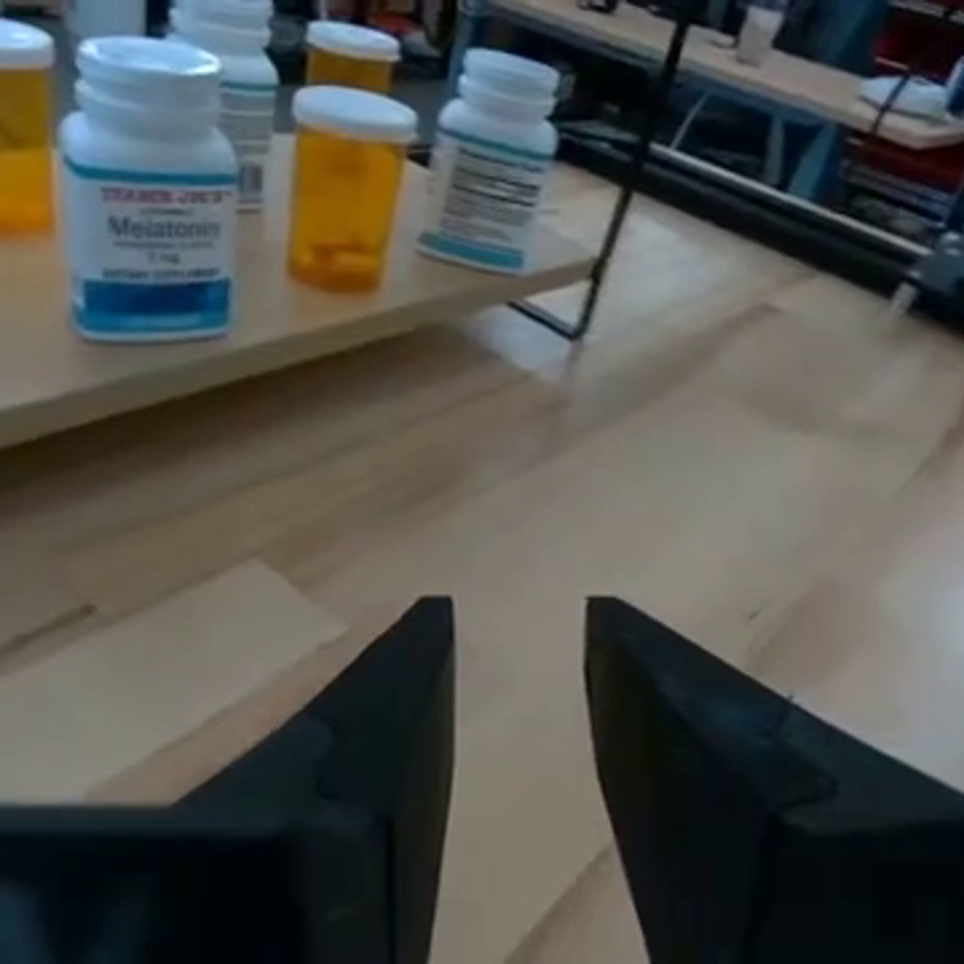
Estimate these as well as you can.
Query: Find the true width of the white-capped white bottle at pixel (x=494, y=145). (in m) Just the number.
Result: 0.051
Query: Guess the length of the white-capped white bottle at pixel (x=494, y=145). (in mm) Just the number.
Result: 86
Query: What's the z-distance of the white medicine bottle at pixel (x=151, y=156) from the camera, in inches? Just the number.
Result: 9.8
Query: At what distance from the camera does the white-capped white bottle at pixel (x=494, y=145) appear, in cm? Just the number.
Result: 35.7
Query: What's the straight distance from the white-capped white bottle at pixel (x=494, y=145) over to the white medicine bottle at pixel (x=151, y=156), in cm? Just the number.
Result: 15.7
